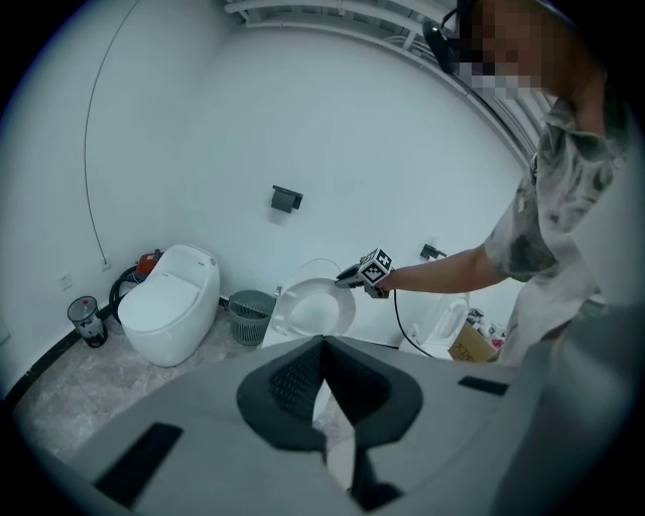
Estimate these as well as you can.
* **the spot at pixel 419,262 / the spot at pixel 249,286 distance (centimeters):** 143
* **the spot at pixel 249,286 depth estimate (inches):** 47
